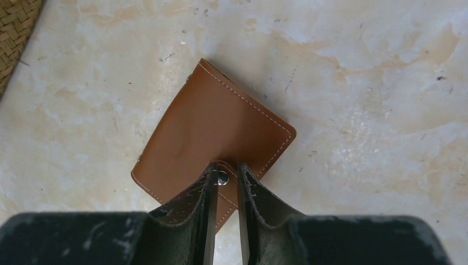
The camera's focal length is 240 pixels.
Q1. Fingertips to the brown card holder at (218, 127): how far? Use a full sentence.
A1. The Euclidean distance from the gripper fingertips to the brown card holder at (218, 127) is 1.0 inches.

